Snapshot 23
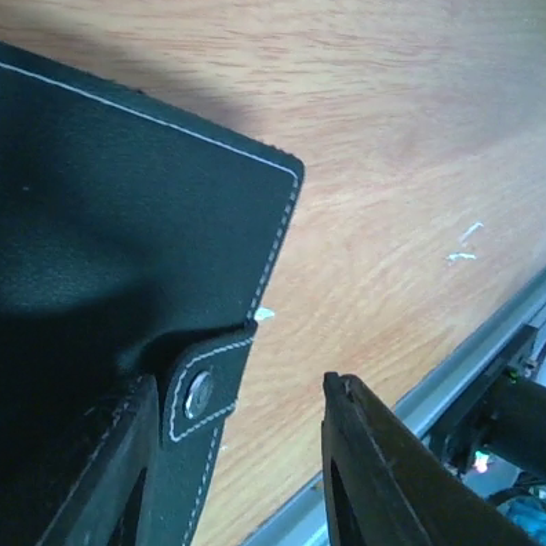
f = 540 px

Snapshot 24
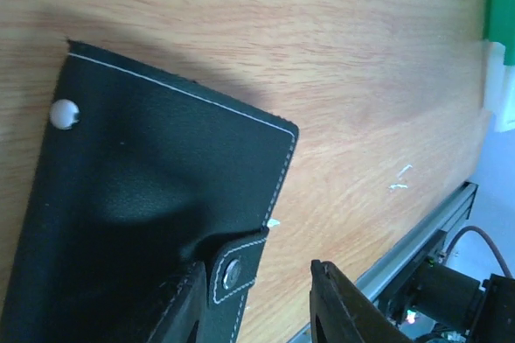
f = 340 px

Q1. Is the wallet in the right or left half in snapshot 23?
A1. left

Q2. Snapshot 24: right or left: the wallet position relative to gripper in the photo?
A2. left

